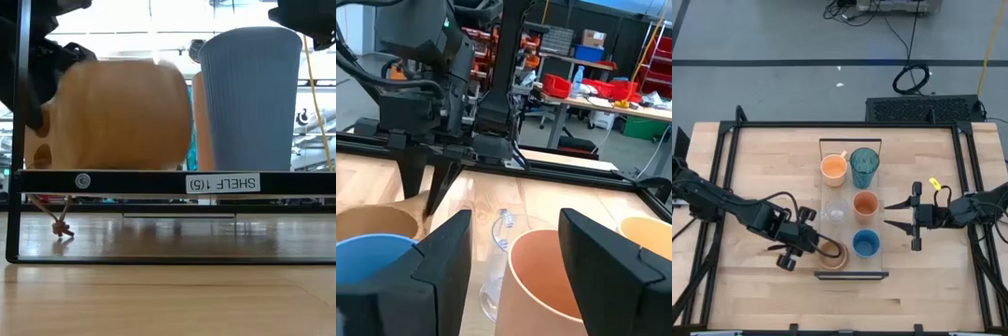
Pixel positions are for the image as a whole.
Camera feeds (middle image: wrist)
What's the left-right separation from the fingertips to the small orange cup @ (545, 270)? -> 33 millimetres right
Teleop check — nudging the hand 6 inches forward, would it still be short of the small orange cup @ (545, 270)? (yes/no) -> no
